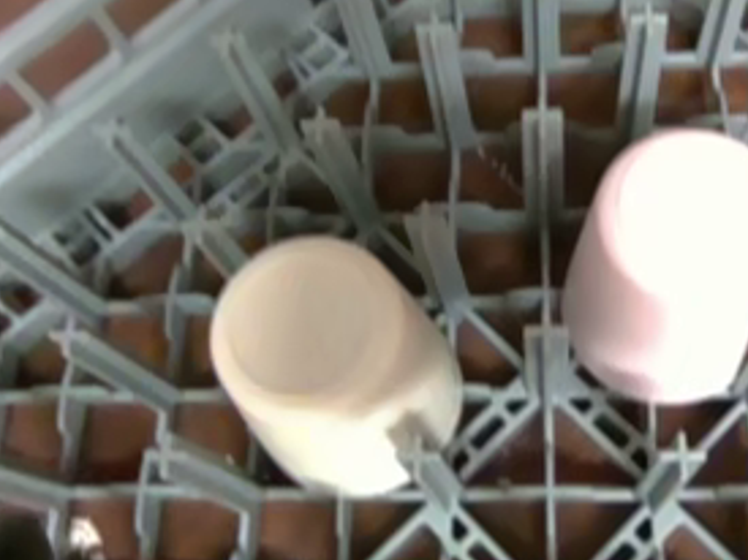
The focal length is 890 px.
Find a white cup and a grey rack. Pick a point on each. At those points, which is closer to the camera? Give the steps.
White cup: pixel (335, 368), depth: about 24.8 cm
Grey rack: pixel (365, 55), depth: about 38.5 cm
Depths: 24.8 < 38.5
Closer: white cup
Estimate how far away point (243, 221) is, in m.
0.37
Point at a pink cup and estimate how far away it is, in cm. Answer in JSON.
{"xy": [686, 237], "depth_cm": 25.3}
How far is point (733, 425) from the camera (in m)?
0.33
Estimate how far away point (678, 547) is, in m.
0.32
